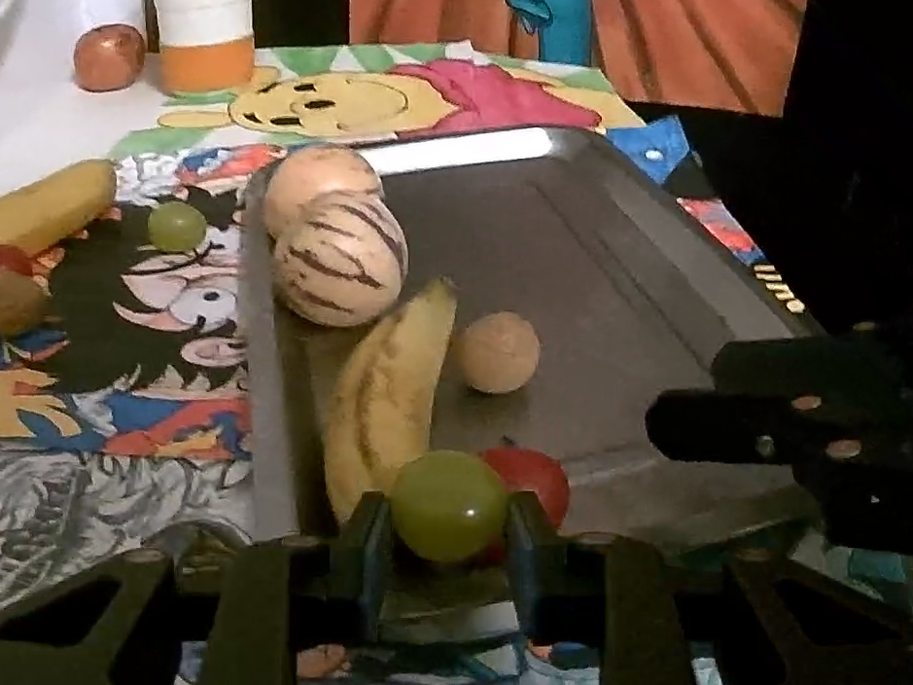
Input: Using the wrist camera's axes, express the position of the small tan round fruit near column 494, row 352 relative to the yellow banana near column 387, row 396 as left/right, up/down and forward/back distances. (in mm)
Output: right 32 millimeters, up 12 millimeters and forward 29 millimeters
Input: Which direction on screen, down or up, brings the small tan round fruit near column 494, row 352 to the round green grape?
Output: down
Input: If the round green grape stays put, which way does the grey metal tray near column 635, row 284 go to reach it, right or left?
Output: left
Input: Is the small tan round fruit near column 494, row 352 too wide for a parallel gripper with a 10 millimeters stroke? (Y/N)
Output: Y
Input: To be at the grey metal tray near column 635, row 284, must the yellow banana go farther from the camera or closer to it?
Output: farther
